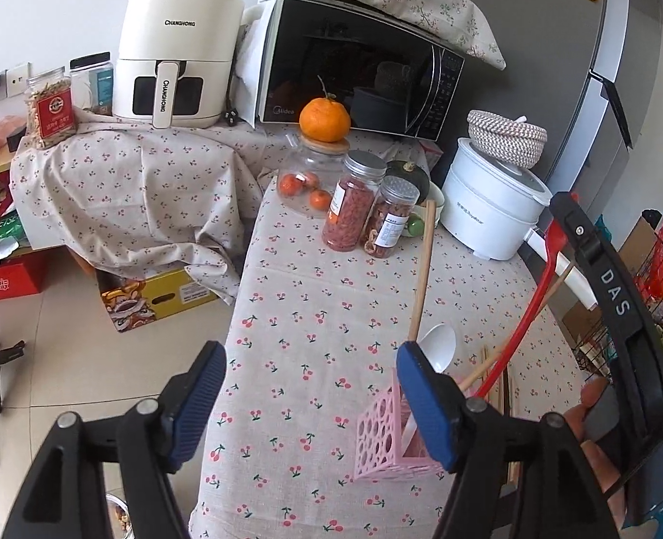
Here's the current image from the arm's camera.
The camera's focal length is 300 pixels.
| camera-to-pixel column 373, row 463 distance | 0.19 m |
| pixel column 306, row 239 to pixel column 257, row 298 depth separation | 0.10 m |
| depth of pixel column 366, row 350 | 0.34 m |
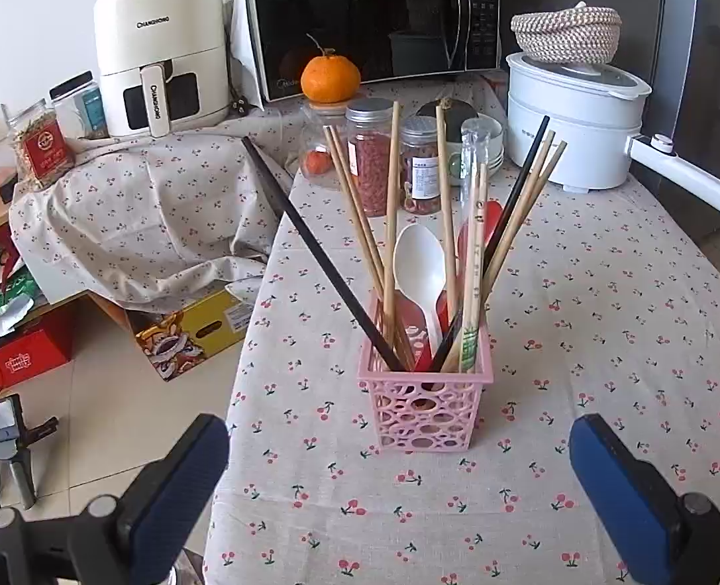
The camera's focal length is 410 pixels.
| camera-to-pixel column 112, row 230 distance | 0.59 m |
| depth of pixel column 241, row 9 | 0.51 m |
